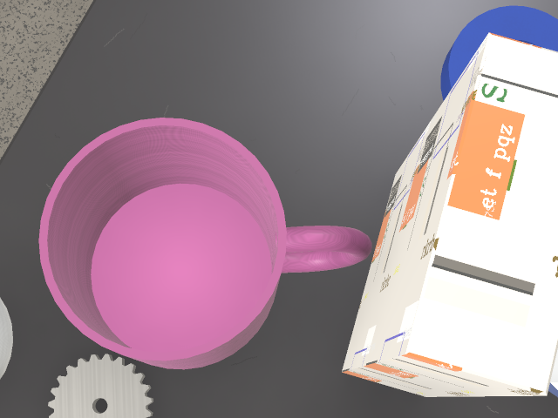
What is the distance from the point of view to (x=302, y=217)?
44.7 cm

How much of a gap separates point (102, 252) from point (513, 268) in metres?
0.23

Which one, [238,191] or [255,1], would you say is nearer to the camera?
[238,191]

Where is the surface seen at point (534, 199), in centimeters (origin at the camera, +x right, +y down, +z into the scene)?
(7.2, -0.3, 26.6)

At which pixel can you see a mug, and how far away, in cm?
(175, 243), 43.8 cm

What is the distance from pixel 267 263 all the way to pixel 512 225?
18.8 cm

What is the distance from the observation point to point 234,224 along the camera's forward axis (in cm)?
44.1

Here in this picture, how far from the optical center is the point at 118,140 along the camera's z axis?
1.162 ft

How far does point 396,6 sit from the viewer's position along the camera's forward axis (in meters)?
0.47

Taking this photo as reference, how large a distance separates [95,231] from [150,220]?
2.8 cm

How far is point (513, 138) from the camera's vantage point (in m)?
0.27

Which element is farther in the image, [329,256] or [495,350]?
[329,256]

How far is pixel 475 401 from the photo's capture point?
43.3cm

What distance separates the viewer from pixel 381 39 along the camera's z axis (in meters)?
0.47

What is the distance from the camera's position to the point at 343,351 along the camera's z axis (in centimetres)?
43.5

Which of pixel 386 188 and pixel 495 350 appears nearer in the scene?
pixel 495 350

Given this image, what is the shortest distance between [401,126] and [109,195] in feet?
0.47

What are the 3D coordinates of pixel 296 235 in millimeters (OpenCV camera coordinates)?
(7, 10, 356)
